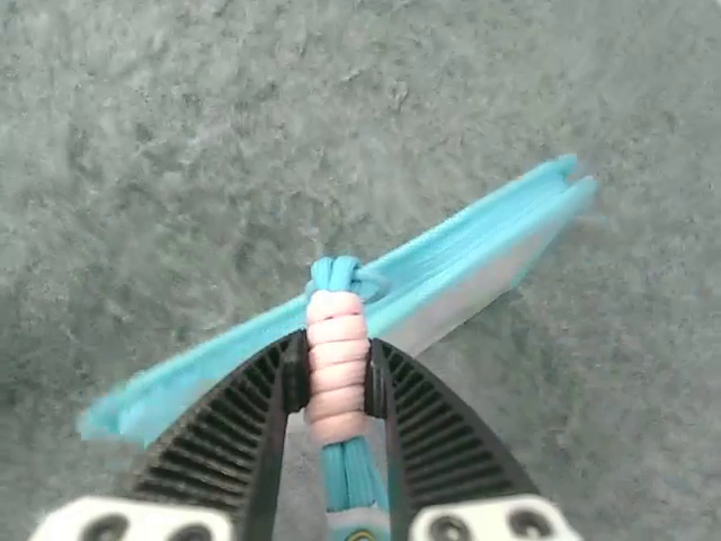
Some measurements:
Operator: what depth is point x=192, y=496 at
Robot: 8.0 cm
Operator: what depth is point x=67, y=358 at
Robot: 27.1 cm
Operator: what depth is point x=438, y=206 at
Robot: 31.4 cm
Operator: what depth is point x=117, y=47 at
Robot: 29.3 cm
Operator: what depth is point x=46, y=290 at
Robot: 27.3 cm
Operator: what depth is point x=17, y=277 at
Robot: 27.1 cm
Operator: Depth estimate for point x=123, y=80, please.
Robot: 29.1 cm
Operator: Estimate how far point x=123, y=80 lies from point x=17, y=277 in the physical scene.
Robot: 12.3 cm
